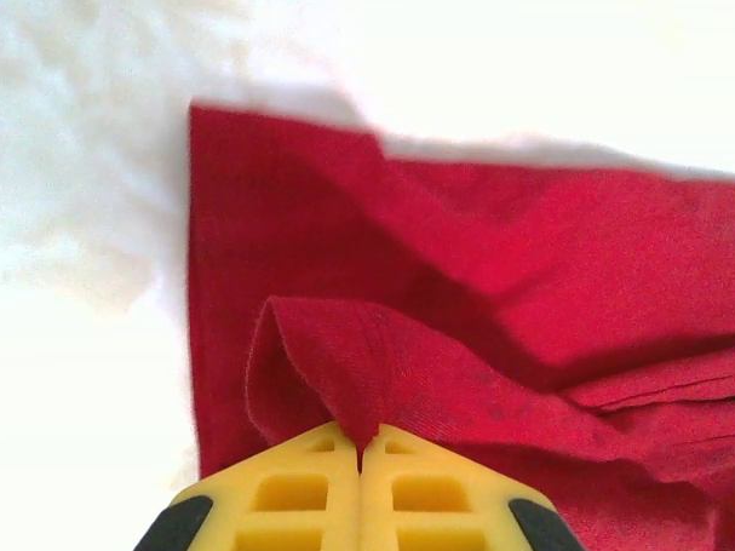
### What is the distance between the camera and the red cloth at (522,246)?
around 20.1 centimetres

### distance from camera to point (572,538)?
around 5.7 centimetres

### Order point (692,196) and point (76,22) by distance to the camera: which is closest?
point (76,22)

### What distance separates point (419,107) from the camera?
around 18.3 centimetres

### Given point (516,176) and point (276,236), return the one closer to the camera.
point (276,236)

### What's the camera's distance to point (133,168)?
around 14.4 centimetres

